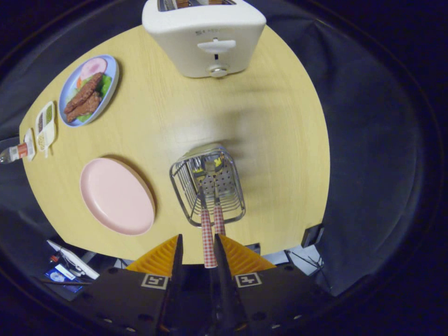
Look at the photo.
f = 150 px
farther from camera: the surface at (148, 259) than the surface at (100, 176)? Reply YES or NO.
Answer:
NO.
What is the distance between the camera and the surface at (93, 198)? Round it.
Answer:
10 inches.
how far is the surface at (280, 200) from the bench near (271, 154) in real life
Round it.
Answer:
4 inches.
